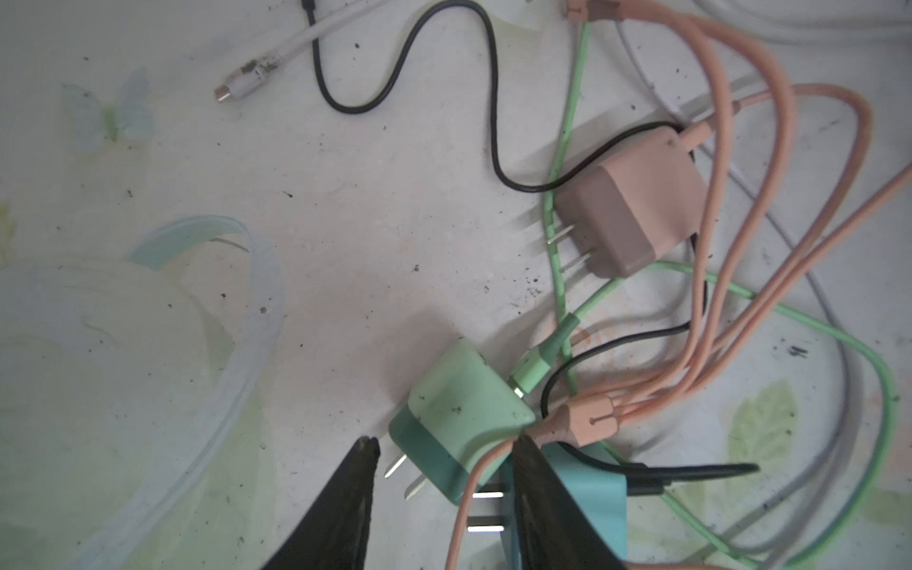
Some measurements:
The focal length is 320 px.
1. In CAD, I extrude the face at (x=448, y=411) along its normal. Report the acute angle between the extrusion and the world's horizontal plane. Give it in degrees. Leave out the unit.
89
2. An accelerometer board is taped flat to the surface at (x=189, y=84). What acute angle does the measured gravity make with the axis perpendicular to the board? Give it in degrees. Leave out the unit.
0
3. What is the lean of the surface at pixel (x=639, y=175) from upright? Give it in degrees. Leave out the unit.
88
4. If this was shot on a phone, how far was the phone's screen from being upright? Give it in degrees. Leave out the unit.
88
